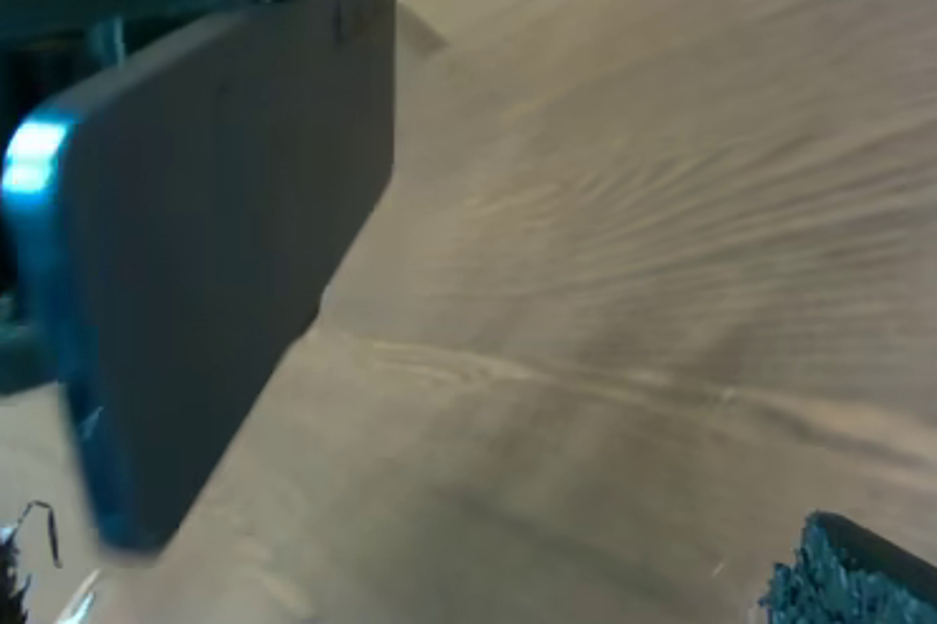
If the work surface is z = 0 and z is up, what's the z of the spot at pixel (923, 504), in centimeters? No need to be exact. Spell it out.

zero centimetres

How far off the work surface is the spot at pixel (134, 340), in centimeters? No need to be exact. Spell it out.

twenty centimetres

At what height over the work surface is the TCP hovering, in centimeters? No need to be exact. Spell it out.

sixteen centimetres

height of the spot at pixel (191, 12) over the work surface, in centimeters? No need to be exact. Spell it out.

twenty-two centimetres

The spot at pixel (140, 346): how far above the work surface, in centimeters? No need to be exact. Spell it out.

twenty centimetres

